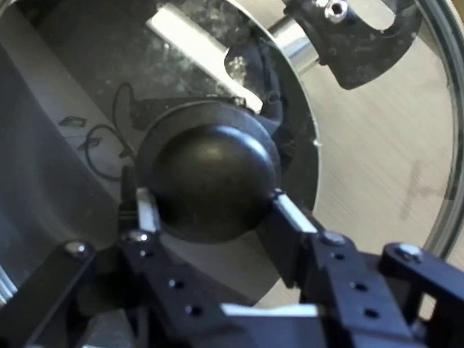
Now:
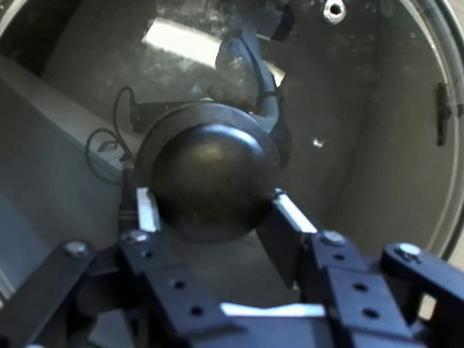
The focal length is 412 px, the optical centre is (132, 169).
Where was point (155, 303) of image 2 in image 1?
on the gripper
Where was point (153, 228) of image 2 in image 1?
moved
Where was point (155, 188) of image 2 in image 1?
moved
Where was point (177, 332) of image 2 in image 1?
on the gripper
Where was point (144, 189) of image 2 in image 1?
moved
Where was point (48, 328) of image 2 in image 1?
on the gripper
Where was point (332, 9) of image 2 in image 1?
moved
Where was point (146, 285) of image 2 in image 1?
on the gripper
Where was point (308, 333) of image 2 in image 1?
on the gripper
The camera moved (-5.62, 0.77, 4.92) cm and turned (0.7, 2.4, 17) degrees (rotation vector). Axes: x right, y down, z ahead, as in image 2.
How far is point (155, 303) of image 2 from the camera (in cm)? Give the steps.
In image 1: it moves with the camera, so can't triangulate
Depth by eye: about 9.5 cm
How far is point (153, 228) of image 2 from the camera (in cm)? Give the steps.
In image 1: it moved, so can't triangulate
Depth by eye: about 13.3 cm
